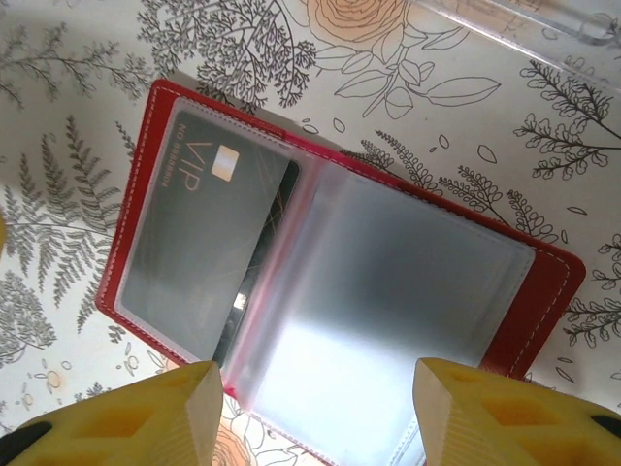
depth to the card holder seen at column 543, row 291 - 111 mm
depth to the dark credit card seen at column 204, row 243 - 143 mm
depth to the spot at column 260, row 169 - 132 mm
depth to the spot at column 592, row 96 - 103 mm
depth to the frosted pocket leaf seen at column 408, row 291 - 125 mm
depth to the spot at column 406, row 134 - 121 mm
